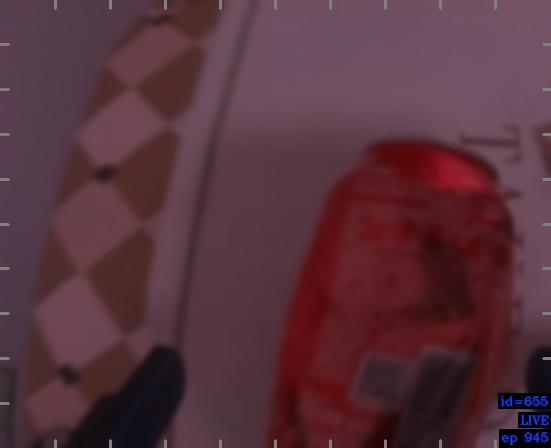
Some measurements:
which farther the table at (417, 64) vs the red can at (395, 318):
The table
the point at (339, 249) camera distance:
4.4 inches
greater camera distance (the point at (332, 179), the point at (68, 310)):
The point at (68, 310)
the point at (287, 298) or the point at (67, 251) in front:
The point at (287, 298)
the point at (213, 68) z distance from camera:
8.6 inches
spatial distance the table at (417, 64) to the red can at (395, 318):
5.1 inches
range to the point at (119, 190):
8.5 inches
